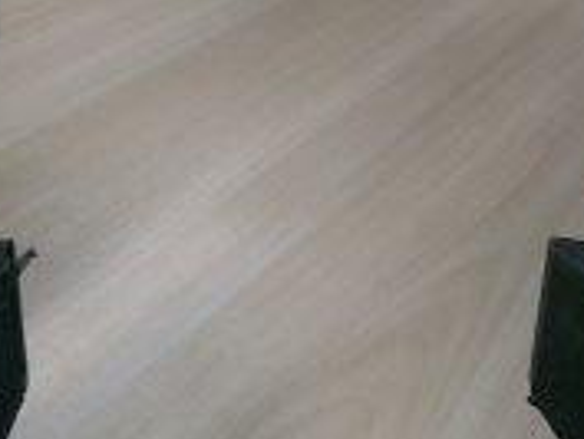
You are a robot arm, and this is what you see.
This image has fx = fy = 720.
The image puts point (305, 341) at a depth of 204 mm.
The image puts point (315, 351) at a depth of 203 mm.
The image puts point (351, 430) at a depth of 192 mm.
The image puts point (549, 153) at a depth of 288 mm.
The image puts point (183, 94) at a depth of 245 mm.
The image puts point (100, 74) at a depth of 238 mm.
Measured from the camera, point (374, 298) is 221 mm away.
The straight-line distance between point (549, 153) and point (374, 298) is 112 mm.
